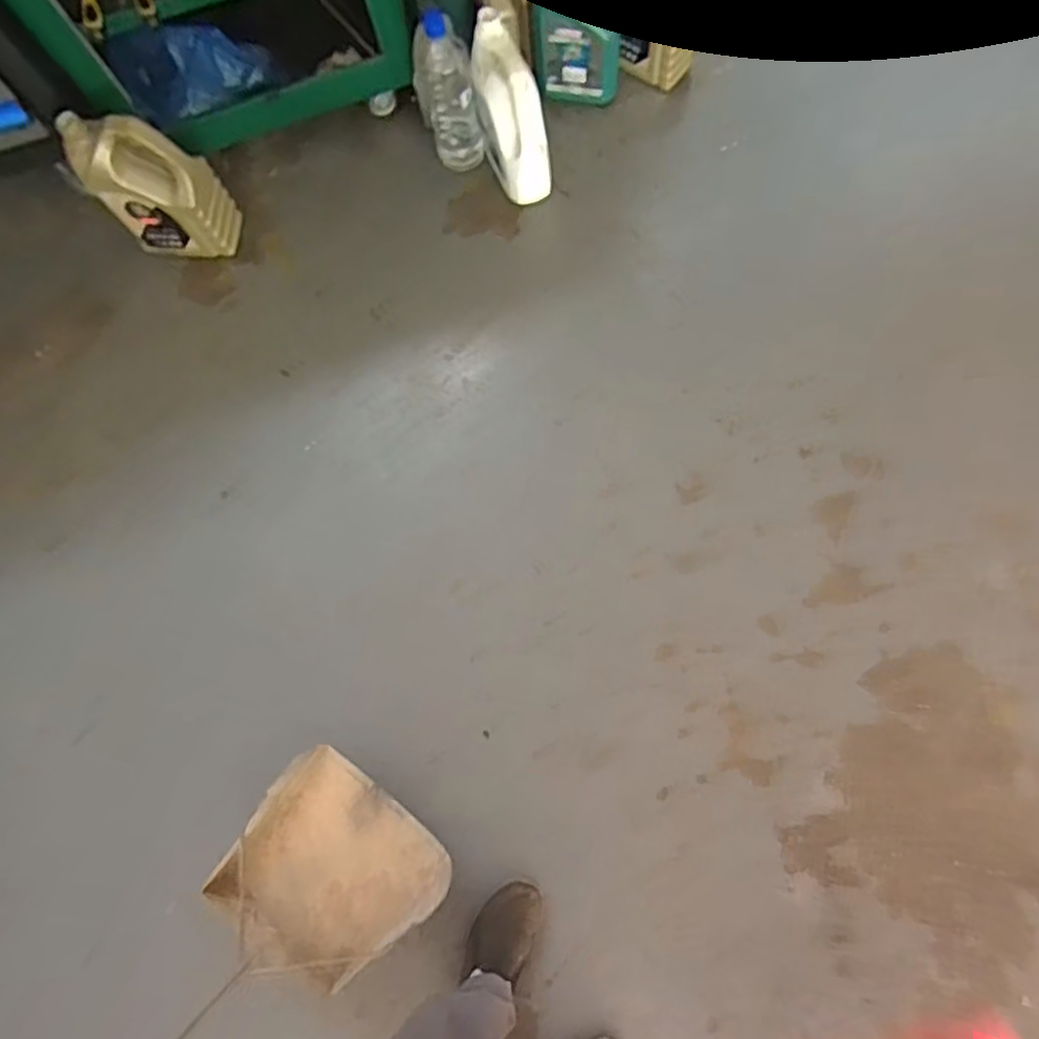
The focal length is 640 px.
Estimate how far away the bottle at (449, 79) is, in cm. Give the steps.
Opposite edges: (430, 7), (461, 173)
Physical size ≈ 35.5 cm
Size in pixels = √((461 - 430)² + (173 - 7)²) = 169 px
Distance from the camera = focal length · physical size / size in pixels = 640 · 35.5 / 169 = 134.4 cm
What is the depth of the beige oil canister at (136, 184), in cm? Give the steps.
Opposite edges: (66, 111), (216, 258)
Physical size ≈ 42.1 cm
Size in pixels = √((216 - 66)² + (258 - 111)²) = 210 px
Distance from the camera = focal length · physical size / size in pixels = 640 · 42.1 / 210 = 128.3 cm
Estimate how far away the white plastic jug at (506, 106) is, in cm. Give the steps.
Opposite edges: (487, 6), (531, 206)
Physical size ≈ 43.0 cm
Size in pixels = √((531 - 487)² + (206 - 6)²) = 205 px
Distance from the camera = focal length · physical size / size in pixels = 640 · 43.0 / 205 = 134.2 cm
